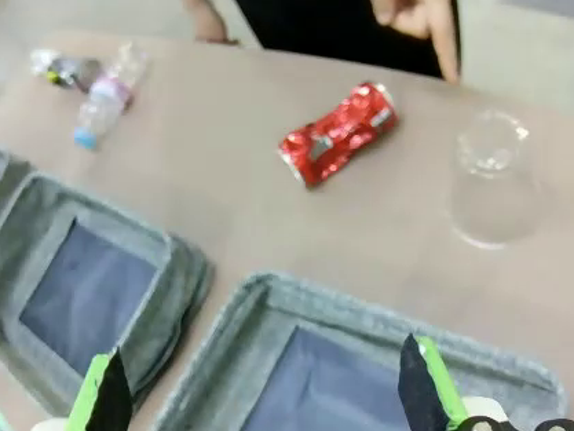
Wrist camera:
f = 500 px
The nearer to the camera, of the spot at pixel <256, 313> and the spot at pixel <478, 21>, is the spot at pixel <256, 313>.
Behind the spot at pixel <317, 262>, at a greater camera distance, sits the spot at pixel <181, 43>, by 12 in.
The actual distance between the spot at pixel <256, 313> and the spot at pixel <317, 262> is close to 3 in.
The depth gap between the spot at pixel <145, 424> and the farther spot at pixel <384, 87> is 3 in.
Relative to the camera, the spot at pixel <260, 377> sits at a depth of 18 in.
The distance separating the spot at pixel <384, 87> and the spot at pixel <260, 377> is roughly 14 in.
